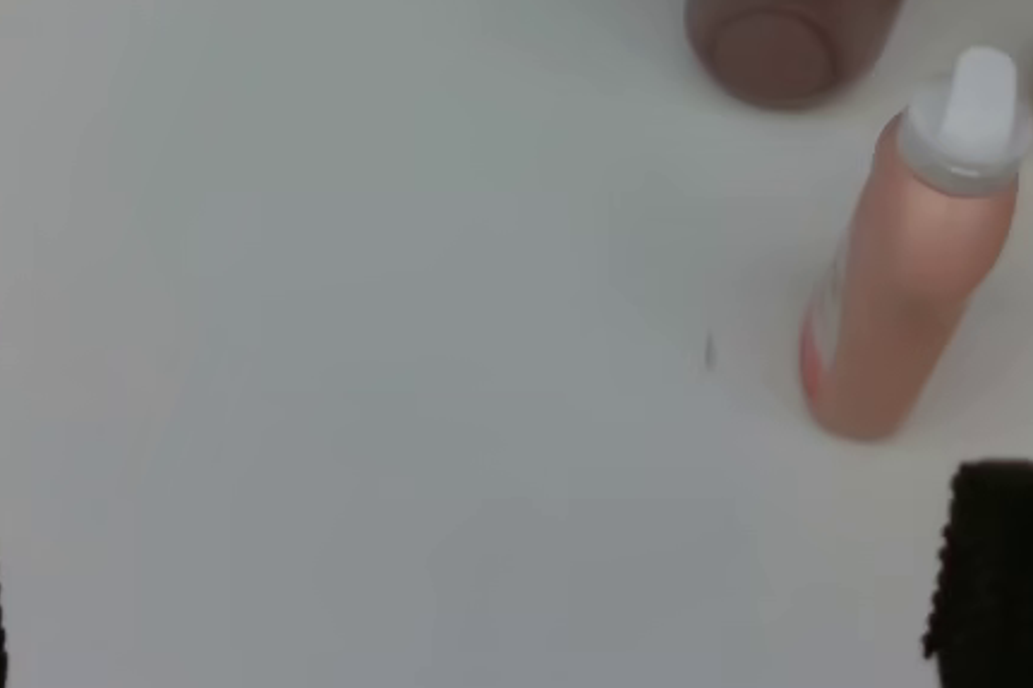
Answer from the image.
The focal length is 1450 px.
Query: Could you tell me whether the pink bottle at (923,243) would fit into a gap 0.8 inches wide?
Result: No.
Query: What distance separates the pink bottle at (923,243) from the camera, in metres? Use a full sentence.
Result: The estimated depth of the pink bottle at (923,243) from the camera is 0.334 metres.
